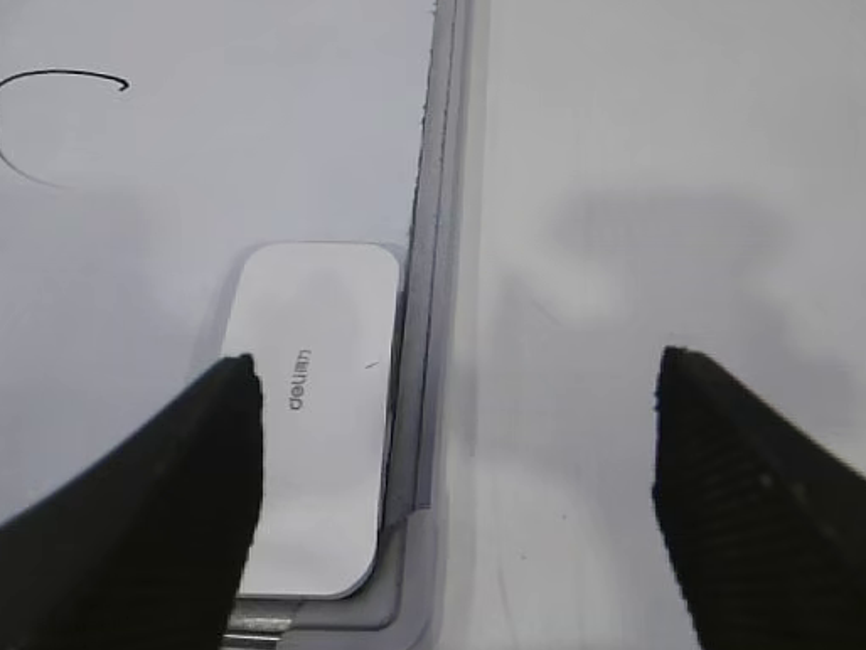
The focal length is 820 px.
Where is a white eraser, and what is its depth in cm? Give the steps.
Pixel: (312, 315)
Edges: (289, 595), (316, 243)
Apparent span = sqrt((316 - 289)^2 + (595 - 243)^2) = 353 px
True span: about 13.1 cm
Depth = focal length * true span / apparent span = 820 * 13.1 / 353 = 30.4 cm
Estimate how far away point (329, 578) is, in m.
0.254
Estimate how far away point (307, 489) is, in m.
0.265
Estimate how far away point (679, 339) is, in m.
0.343
